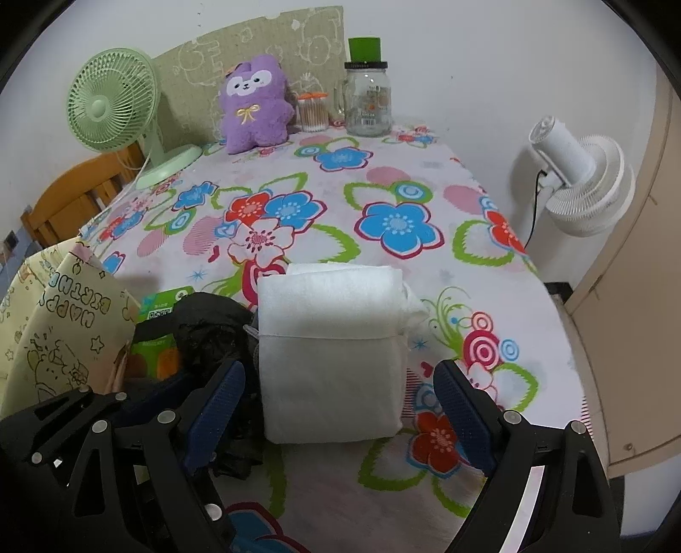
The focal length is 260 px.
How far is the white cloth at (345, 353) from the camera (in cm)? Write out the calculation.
True span ≈ 6.8 cm
Edges: (259, 353), (406, 353)
Span in pixels = 406 − 259 = 147 px
Depth = focal length × true span / span in pixels = 260 × 6.8 / 147 = 12.0 cm
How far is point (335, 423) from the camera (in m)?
0.110
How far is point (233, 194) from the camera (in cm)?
29.9
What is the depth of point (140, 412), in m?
0.087
